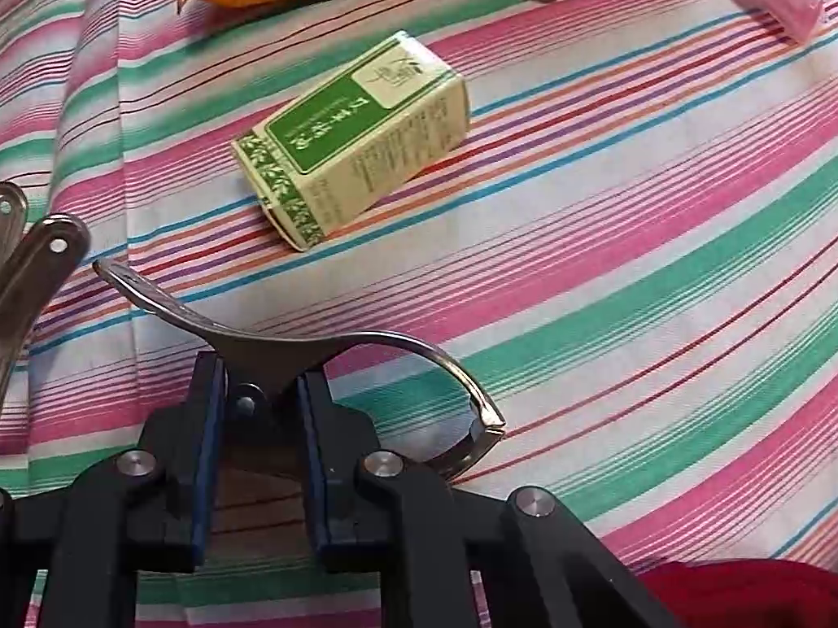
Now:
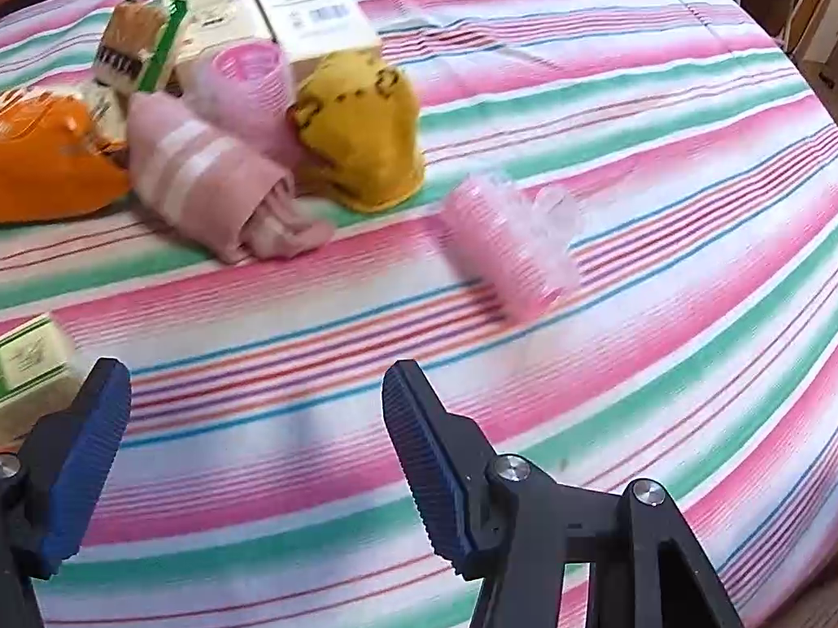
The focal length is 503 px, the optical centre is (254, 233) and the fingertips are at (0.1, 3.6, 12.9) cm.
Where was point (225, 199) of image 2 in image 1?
out of view
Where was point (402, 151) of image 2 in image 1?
out of view
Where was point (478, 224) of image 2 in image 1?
out of view
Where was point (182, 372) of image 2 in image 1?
[552, 95]
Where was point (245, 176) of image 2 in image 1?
out of view
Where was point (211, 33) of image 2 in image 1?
out of view
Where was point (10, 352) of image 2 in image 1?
[370, 74]
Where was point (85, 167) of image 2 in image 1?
out of view
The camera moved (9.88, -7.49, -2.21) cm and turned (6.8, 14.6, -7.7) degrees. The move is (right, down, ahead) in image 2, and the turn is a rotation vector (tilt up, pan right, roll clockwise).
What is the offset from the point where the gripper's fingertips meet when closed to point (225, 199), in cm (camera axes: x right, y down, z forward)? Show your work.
Match in image 1: out of view, so can't triangulate
Depth ~ 19.7 cm
Right of the camera = (x - centre x) * depth / focal length = (225 - 254) * 19.7 / 503 = -1.1 cm
Down from the camera = (y - centre y) * depth / focal length = (199 - 233) * 19.7 / 503 = -1.3 cm
Offset = (right, down, depth) - fingertips = (-1.1, -1.3, 19.7) - (0.1, 3.6, 12.9) = (-1.2, -4.9, 6.8) cm
Between the fingers? no
